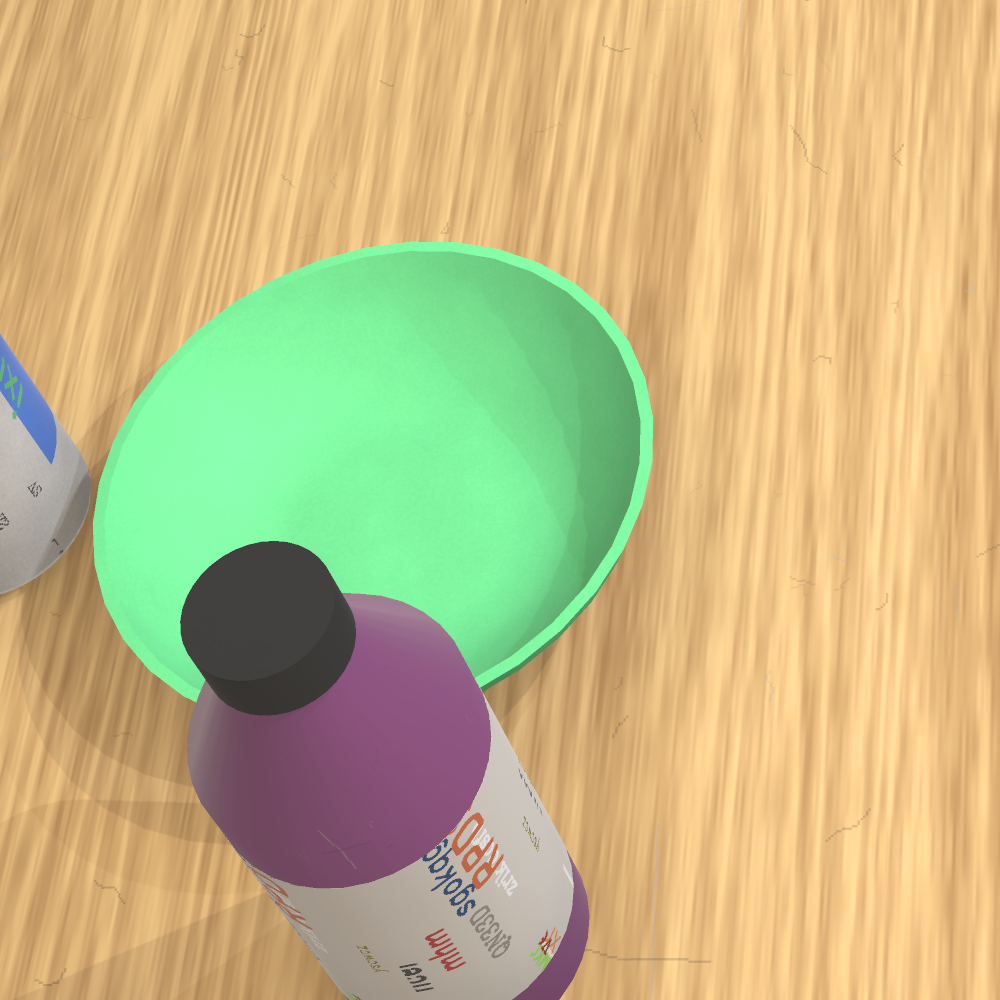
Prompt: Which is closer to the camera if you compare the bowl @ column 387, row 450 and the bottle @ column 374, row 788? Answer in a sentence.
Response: The bottle is closer to the camera.

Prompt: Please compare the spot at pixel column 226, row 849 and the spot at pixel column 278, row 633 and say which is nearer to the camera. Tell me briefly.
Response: The spot at pixel column 278, row 633, I think.

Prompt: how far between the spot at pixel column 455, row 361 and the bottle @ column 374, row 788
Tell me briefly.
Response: ~19.8cm

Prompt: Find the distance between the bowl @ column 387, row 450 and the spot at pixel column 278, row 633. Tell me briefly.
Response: Close to 19.5cm.

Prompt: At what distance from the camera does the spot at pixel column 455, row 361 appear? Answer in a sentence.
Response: The camera is 70.6cm from the spot at pixel column 455, row 361.

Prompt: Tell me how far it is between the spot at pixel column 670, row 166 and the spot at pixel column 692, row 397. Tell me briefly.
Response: Looks like 7.6cm.

